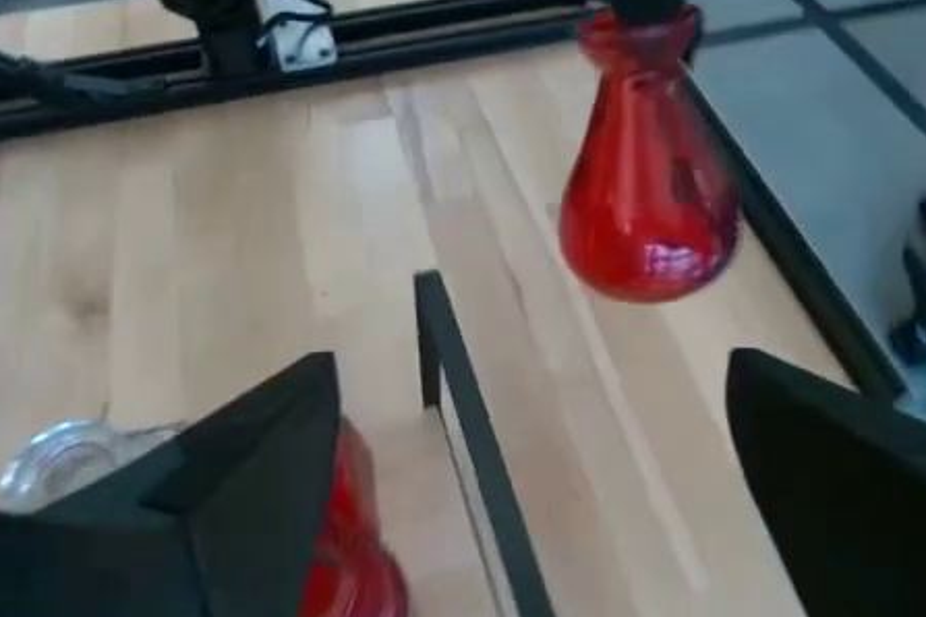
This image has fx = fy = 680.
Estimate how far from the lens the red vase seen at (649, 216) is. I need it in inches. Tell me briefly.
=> Estimated at 9.4 inches.
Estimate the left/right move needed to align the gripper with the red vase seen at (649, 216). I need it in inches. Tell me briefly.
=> Just about 2.2 inches to the right.
